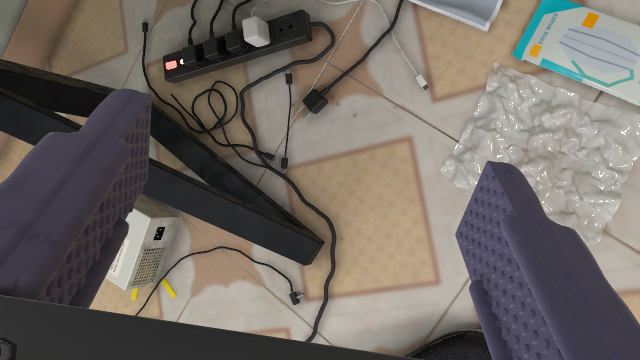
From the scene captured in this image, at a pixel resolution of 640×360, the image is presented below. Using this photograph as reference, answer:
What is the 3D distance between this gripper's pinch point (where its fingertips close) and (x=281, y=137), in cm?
80.7

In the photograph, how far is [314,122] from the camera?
92.8 centimetres

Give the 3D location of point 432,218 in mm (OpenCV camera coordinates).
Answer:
(178, 61, 832)

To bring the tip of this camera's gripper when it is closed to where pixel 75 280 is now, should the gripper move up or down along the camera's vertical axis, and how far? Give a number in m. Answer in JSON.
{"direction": "down", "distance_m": 0.023}

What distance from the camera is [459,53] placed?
2.710 feet

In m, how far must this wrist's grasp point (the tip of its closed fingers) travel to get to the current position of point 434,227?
0.705

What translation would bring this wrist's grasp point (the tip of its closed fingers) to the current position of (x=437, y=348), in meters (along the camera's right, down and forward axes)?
(0.172, 0.247, 0.607)

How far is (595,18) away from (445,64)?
0.216m

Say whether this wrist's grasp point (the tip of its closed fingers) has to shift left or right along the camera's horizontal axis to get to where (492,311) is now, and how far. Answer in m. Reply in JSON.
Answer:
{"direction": "right", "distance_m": 0.044}

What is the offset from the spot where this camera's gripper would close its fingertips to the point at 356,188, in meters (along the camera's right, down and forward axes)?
(0.063, 0.018, 0.735)

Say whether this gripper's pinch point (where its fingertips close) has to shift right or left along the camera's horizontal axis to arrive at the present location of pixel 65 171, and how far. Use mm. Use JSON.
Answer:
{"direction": "left", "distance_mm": 48}

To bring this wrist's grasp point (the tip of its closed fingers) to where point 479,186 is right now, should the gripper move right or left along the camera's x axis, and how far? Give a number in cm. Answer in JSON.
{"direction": "right", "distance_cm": 4.8}

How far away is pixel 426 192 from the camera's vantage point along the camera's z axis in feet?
2.750

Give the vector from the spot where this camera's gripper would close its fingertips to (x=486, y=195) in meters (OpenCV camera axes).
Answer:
(0.048, 0.007, -0.008)

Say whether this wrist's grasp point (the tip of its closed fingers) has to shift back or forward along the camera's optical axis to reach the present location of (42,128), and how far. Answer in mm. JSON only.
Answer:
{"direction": "forward", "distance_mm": 565}

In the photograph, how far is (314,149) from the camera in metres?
0.925

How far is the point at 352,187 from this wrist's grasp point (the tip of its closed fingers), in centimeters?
74.1

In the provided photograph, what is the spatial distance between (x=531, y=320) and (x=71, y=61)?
4.195 feet

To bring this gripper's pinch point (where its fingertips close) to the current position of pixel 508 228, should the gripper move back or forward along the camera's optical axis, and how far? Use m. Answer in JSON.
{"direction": "back", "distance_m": 0.028}

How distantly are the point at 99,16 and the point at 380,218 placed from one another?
78.5 cm
